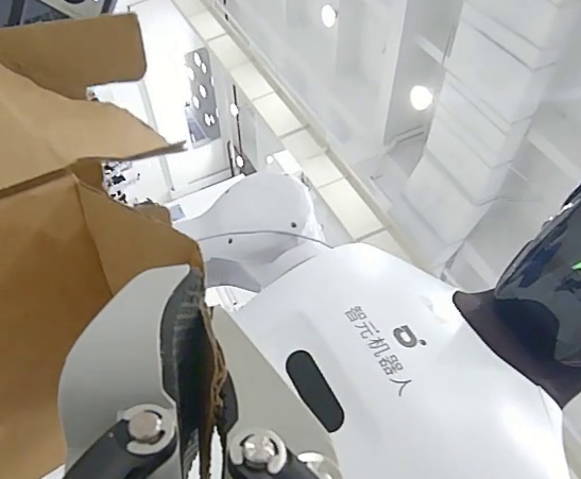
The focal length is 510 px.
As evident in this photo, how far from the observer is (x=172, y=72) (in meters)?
7.82

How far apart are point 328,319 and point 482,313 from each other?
0.16 m

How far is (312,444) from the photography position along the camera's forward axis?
3.49 inches

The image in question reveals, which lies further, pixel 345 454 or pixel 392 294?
pixel 392 294

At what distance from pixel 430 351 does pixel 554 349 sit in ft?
0.49

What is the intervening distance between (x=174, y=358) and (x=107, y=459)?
0.091 feet

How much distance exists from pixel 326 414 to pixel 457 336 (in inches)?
4.73

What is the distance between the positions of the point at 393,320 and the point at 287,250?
0.602 feet

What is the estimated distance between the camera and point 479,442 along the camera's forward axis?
358mm

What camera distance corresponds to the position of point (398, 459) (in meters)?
0.34

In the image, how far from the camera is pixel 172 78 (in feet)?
25.67

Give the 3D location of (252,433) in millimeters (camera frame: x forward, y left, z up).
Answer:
(84, 6, -33)

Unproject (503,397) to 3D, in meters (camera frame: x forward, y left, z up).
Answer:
(0.391, -0.158, -0.117)

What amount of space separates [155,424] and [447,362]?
342 millimetres

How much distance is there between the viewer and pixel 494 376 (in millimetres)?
400

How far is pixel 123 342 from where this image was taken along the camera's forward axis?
0.09 meters

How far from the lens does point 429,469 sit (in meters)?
0.34

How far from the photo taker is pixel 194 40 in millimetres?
7912

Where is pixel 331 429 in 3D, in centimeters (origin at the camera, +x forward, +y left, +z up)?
(36.1, -3.1, -13.6)
